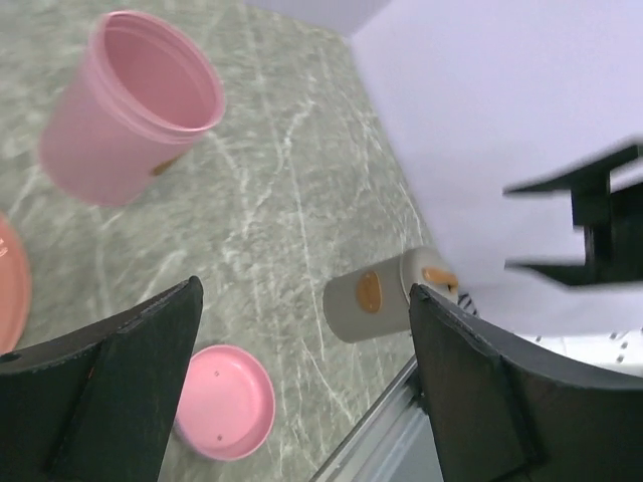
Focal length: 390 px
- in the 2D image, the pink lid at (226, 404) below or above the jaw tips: Below.
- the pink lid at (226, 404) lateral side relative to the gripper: Left.
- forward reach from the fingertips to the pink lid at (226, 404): 0.050m.
